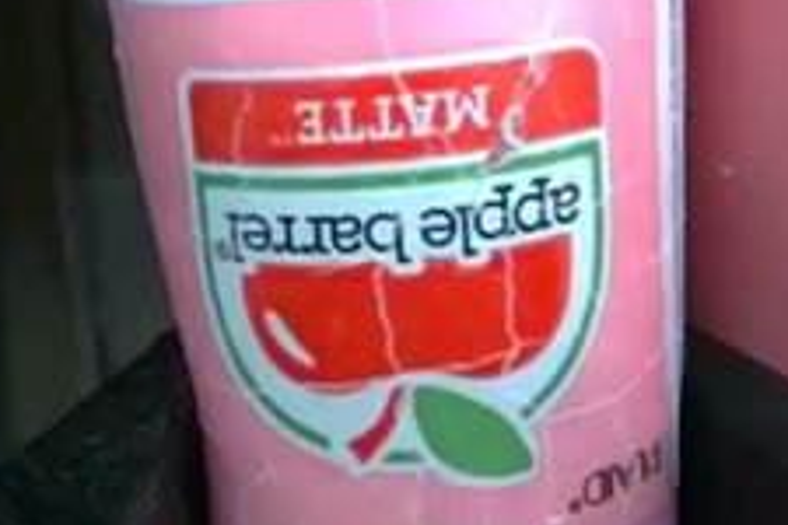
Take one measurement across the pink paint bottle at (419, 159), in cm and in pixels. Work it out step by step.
Actual span ~ 3.7 cm
Edge pixels: (143, 162), (675, 157)
Span in the image = sqrt((675 - 143)**2 + (162 - 157)**2) = 532 px
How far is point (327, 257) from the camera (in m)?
0.07
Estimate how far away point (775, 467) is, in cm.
7.6
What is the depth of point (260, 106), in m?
0.07
